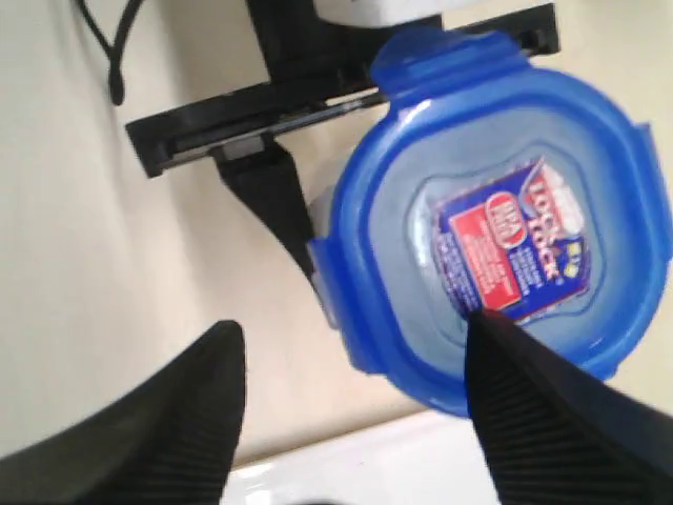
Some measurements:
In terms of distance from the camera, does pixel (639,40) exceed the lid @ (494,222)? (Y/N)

Y

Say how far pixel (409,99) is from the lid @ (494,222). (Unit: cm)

It's about 3.7cm.

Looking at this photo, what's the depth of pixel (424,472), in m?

That's 0.327m.

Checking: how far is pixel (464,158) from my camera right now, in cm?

That's 12.7cm.

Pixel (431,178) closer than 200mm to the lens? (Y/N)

Y

